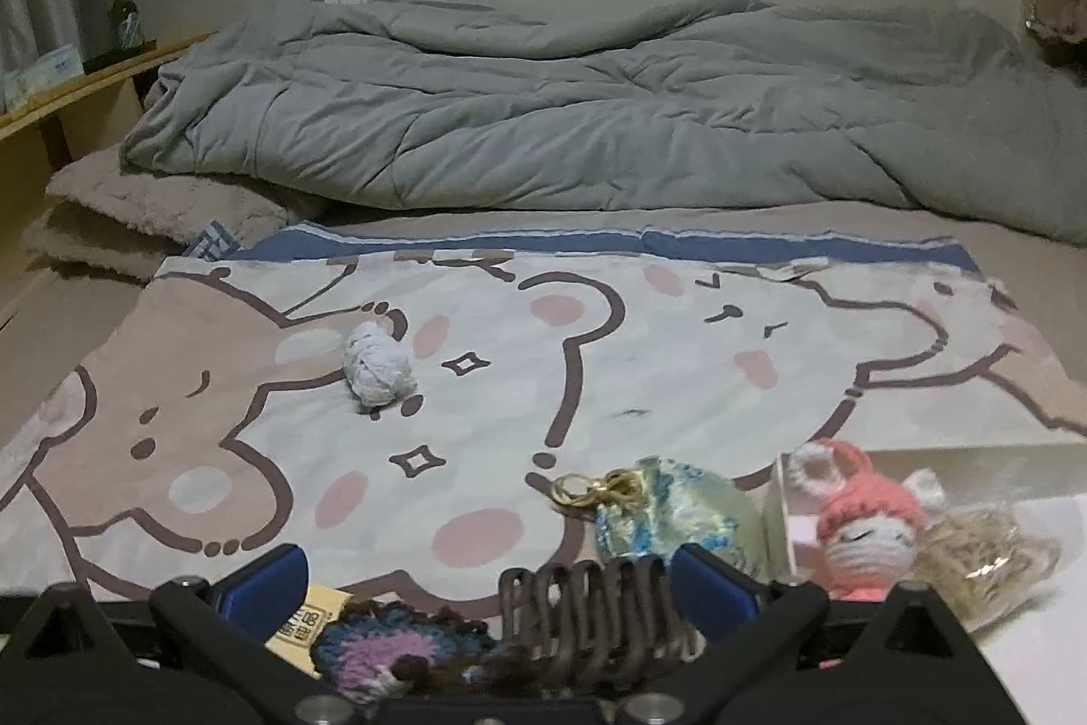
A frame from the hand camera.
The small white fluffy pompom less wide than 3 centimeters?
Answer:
No.
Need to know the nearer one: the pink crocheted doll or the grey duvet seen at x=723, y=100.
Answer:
pink crocheted doll
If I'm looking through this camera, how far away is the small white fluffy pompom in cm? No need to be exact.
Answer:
39
